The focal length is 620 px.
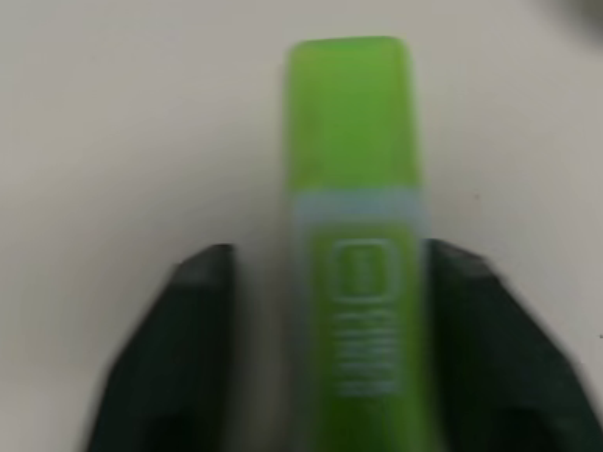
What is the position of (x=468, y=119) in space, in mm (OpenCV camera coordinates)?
(35, -22, 130)

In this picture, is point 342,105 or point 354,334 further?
point 342,105

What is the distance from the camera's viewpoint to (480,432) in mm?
84

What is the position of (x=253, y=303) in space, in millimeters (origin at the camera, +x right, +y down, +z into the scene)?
(-9, 15, 117)

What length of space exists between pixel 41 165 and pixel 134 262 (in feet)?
0.095

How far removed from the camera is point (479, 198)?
124mm

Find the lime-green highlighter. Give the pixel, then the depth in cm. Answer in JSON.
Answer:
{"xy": [352, 176], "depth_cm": 11.6}

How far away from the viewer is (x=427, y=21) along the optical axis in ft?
0.451

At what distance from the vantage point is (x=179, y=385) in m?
0.080

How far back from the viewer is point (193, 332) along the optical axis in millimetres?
89

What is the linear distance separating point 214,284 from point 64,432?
0.040 meters

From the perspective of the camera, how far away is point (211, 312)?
9.4cm

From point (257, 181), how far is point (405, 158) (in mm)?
29

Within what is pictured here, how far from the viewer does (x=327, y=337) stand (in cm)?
10.0

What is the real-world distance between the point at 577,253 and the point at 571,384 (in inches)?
1.74

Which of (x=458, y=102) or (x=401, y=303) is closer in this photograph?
(x=401, y=303)

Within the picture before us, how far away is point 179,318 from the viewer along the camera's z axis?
9.1cm
